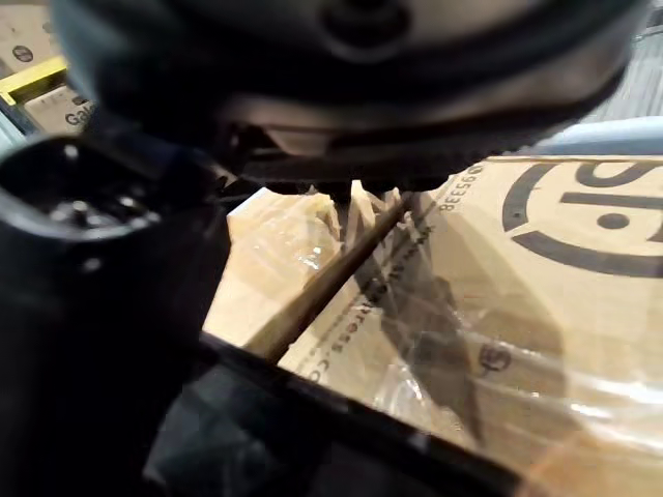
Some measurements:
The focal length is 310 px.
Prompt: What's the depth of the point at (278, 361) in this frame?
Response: Approximately 12.7 cm.

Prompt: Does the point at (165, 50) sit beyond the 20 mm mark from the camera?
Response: Yes.

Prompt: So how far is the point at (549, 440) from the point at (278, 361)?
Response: Approximately 9.1 cm.

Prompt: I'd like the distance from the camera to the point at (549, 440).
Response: Approximately 7.3 cm.

